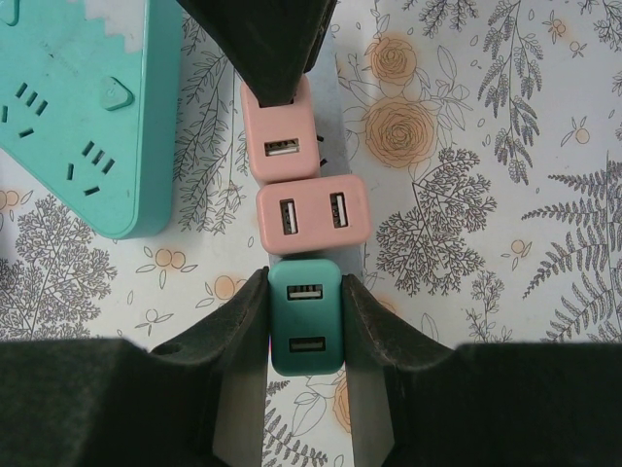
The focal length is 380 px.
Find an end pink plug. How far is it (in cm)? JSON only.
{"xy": [279, 146], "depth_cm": 13.9}
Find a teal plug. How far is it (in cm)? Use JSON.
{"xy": [305, 316], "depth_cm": 13.1}
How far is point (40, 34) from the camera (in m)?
0.173
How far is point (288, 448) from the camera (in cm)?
20.2
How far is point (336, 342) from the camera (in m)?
0.131
